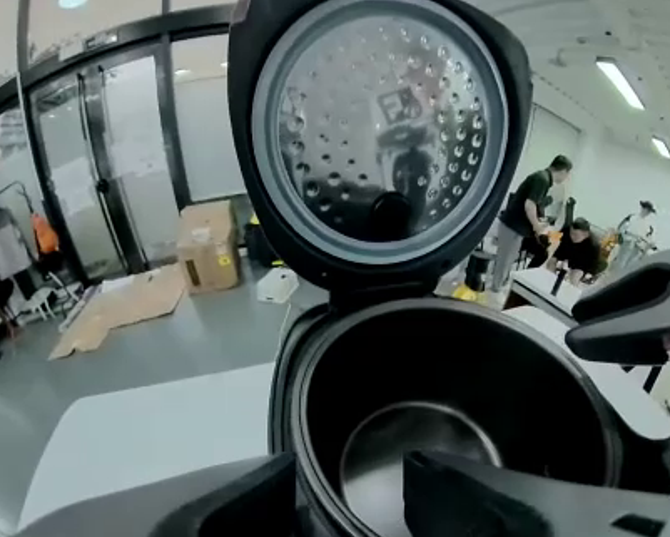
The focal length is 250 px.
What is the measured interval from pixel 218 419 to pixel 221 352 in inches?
54.02

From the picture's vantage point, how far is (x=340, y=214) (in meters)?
0.23

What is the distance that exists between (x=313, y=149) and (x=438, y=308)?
0.554ft

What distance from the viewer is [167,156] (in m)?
2.39

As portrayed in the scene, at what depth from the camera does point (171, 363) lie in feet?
4.69

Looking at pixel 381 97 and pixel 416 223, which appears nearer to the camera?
pixel 381 97

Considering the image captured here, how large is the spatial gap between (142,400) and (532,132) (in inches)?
203.76

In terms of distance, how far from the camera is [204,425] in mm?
308

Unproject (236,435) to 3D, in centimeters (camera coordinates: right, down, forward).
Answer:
(-14.6, 23.0, 29.5)

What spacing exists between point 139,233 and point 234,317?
1795 mm

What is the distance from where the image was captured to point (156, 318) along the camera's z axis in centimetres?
186.9

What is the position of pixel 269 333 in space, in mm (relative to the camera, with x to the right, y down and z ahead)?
(-455, 438, 1676)

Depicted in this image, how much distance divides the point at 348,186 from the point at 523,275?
165.1 cm

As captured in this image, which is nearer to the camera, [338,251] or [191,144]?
[338,251]

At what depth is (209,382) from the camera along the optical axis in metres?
0.38

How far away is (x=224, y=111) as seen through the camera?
7.986 feet

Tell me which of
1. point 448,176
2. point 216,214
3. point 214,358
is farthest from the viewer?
point 216,214

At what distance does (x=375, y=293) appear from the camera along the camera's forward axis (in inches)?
10.27

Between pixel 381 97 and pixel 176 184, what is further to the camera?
pixel 176 184

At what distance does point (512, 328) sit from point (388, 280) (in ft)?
0.42

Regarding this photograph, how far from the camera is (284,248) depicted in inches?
8.50

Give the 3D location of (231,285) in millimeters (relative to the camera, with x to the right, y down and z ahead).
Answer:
(-948, 128, 2249)

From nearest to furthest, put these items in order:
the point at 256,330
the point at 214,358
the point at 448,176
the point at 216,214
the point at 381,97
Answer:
the point at 381,97 → the point at 448,176 → the point at 214,358 → the point at 256,330 → the point at 216,214
